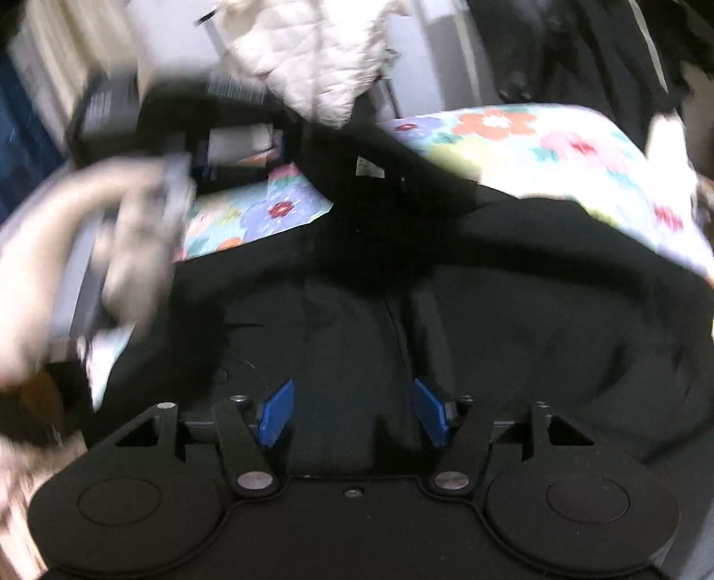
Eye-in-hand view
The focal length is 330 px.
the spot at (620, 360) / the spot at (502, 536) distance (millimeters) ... 203
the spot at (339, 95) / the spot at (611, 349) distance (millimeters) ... 858
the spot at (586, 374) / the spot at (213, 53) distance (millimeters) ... 1625
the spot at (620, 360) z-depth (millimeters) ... 171
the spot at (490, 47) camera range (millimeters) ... 622
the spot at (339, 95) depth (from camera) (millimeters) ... 752
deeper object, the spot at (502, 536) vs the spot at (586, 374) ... spot at (586, 374)
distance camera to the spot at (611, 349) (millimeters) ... 181
